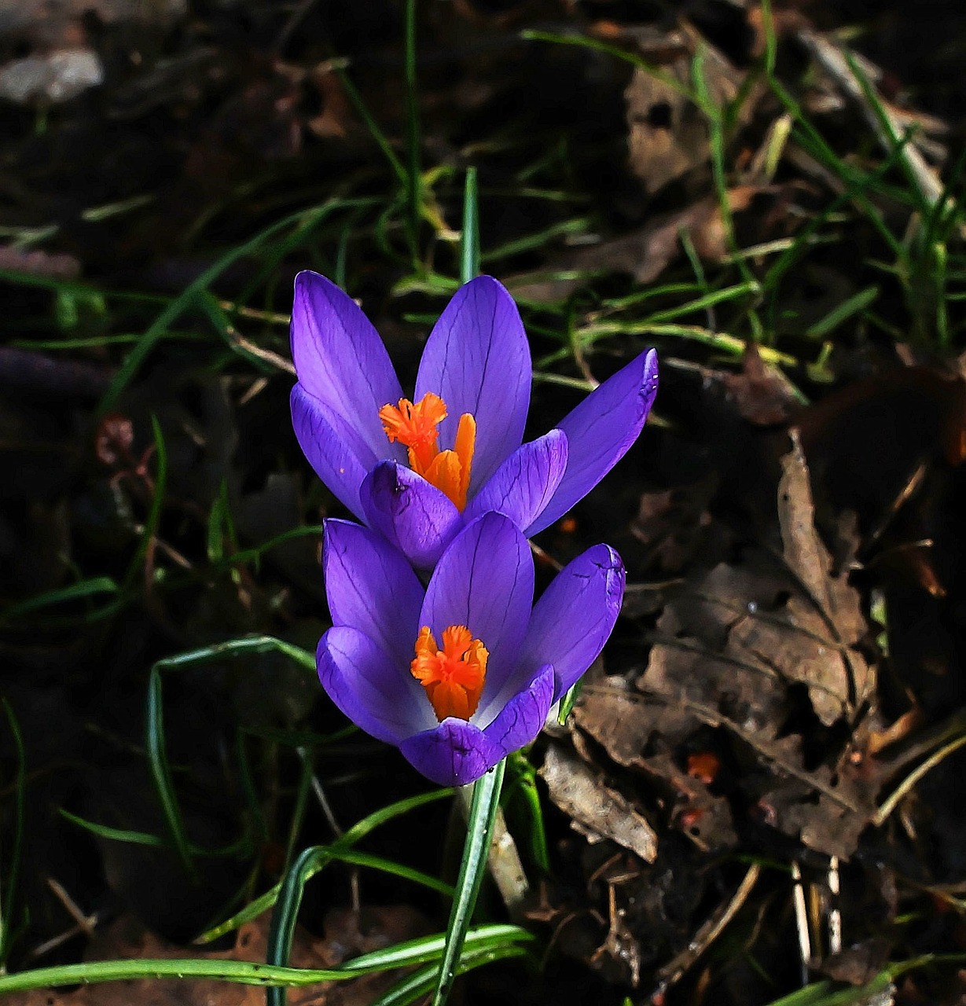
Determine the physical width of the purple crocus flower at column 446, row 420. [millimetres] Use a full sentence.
The real width of the purple crocus flower at column 446, row 420 is roughly 48 millimetres.
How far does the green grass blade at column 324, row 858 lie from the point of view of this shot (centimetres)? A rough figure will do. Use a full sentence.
The range from the camera to the green grass blade at column 324, row 858 is 24 centimetres.
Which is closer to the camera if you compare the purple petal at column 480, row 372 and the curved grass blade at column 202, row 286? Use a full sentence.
Comparing the purple petal at column 480, row 372 with the curved grass blade at column 202, row 286, the nearer to the camera is the purple petal.
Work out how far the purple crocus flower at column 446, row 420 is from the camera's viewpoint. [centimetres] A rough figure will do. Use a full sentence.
The depth of the purple crocus flower at column 446, row 420 is 24 centimetres.
